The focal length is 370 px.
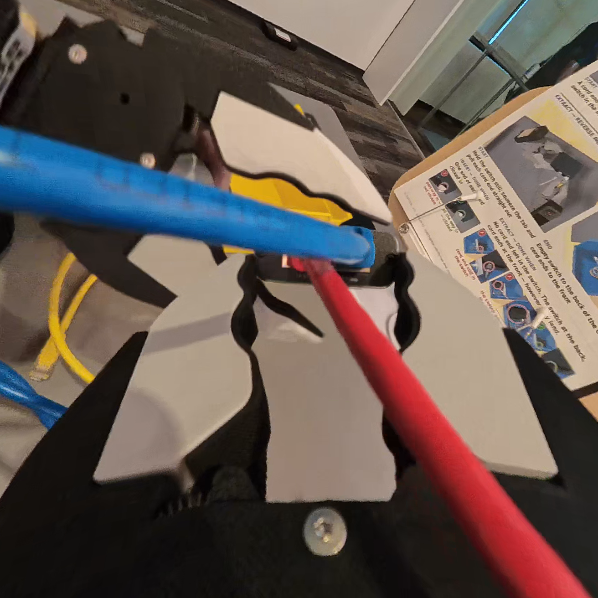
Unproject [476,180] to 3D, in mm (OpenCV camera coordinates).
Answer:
(205, -136, 396)

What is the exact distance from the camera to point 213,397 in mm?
77

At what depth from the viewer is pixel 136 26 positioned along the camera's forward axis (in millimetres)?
1848

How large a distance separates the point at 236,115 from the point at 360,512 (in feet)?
0.475

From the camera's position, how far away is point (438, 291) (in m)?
0.101

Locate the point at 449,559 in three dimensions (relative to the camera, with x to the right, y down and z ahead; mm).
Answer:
(20, 33, 48)

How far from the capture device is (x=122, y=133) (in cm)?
14.3

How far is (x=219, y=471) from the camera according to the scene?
0.234 feet

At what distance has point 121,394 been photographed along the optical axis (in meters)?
0.080

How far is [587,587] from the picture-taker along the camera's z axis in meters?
0.047

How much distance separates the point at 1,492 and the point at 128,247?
21.8 centimetres

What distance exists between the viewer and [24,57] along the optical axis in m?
0.131

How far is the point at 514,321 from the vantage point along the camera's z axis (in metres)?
0.358

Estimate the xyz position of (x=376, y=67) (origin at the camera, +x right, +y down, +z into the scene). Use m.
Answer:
(0.731, -2.136, 3.190)

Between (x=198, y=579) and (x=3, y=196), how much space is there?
5.2 centimetres

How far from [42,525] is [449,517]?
2.36 inches
